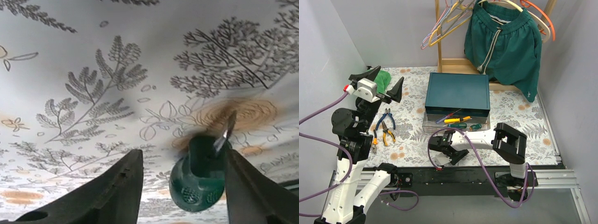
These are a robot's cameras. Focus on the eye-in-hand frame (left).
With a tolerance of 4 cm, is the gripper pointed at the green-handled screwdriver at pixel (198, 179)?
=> Yes
